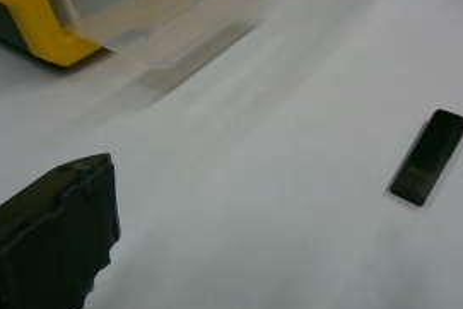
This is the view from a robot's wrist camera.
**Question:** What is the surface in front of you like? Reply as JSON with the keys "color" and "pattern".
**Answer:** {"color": "white or light grey", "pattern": "plain"}

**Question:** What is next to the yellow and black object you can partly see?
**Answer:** A clear, see-through plastic item is next to it.

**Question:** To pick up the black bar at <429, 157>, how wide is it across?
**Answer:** Roughly 1.7cm

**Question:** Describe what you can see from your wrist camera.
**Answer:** A small dark rectangular piece with rounded corners lies on a plain, pale surface at the right. A dark, rough-edged shape, probably part of the gripper, comes in at the lower left. At the top left there is part of something yellow and black, with a clear plastic item beside it.

